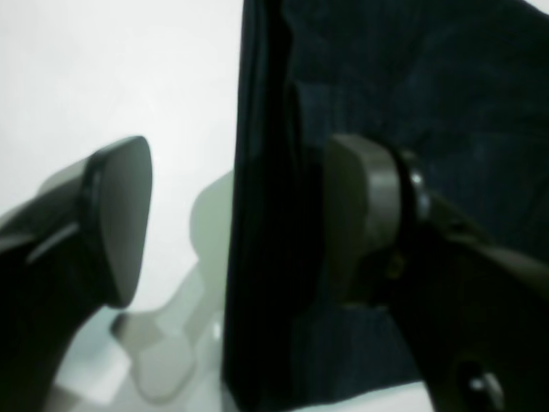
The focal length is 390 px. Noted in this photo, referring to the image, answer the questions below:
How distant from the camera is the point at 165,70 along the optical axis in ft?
0.400

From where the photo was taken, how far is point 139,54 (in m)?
0.118

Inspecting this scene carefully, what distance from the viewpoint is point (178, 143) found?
12.4cm

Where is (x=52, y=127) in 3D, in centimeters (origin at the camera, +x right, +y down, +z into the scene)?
(-6.2, -2.2, 10.6)

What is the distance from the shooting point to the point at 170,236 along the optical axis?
0.405 feet

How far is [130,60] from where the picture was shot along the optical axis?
0.383 feet

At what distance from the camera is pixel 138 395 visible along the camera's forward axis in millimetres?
118

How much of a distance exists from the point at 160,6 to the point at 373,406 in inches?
6.52

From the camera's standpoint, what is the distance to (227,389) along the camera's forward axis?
0.132m

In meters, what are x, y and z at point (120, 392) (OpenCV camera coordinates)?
(-0.046, 0.056, 0.116)

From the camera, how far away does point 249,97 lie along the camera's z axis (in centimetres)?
13.2

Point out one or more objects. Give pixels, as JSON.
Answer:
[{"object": "T-shirt", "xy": [465, 151]}]

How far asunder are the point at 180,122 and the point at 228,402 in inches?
3.72

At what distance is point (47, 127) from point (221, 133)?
5.2 cm
